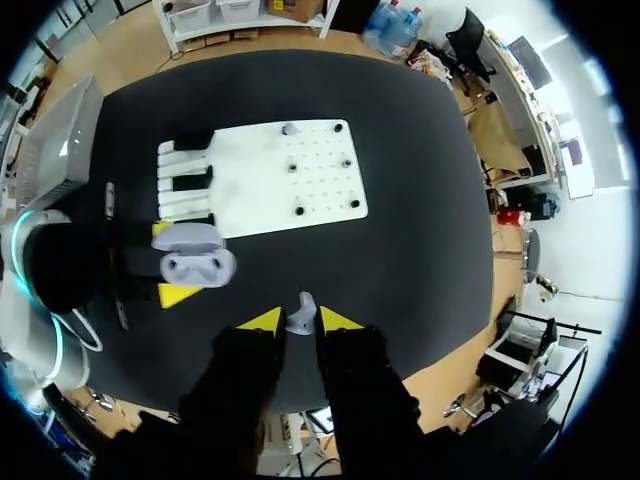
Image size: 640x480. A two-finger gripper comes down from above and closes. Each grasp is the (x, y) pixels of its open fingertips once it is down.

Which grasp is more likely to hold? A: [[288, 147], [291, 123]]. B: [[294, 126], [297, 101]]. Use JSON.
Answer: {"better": "A", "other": "misses"}

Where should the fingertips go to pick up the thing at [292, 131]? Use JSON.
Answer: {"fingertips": [[287, 153], [295, 119]]}

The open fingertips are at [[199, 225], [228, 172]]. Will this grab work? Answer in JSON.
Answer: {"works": false, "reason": "slips"}

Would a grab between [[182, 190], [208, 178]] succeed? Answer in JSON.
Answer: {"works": false, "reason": "too_narrow"}

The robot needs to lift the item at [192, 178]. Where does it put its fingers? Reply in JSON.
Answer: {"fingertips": [[195, 168], [197, 198]]}

